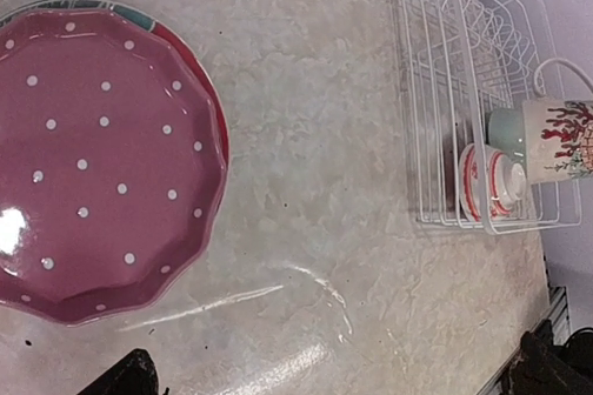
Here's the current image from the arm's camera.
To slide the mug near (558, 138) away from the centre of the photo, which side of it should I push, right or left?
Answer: left
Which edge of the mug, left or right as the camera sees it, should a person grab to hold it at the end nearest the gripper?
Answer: left
